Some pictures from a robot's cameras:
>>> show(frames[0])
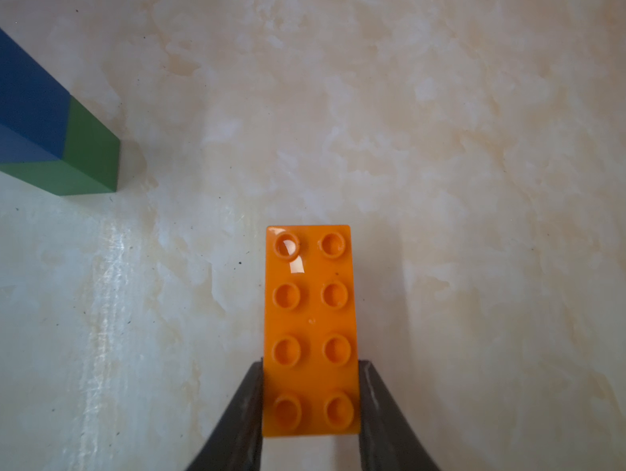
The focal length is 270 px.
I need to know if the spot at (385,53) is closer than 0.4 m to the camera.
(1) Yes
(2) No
(1)
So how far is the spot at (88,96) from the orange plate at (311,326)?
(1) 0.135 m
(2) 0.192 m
(2)
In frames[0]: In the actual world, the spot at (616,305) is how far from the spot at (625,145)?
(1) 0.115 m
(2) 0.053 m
(1)
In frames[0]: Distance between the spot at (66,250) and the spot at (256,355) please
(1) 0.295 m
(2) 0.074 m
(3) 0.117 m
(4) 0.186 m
(3)
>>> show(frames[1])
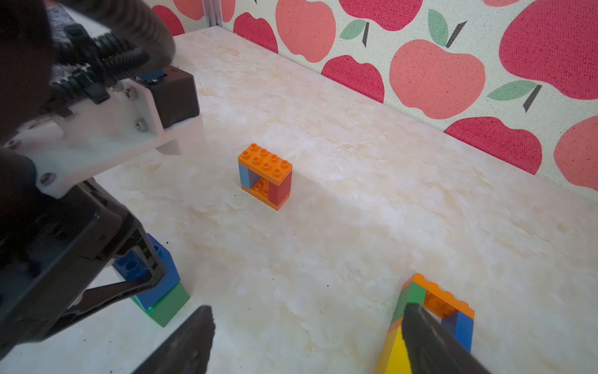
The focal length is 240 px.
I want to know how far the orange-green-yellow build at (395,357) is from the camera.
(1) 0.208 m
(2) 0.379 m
(1)
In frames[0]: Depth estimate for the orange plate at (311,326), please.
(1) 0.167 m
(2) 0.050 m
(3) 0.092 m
(3)
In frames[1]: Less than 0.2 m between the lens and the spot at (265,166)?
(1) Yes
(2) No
(2)
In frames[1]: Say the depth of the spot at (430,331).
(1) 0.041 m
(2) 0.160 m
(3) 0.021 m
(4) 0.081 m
(4)
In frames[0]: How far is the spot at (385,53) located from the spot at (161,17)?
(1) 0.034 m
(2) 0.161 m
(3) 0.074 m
(2)
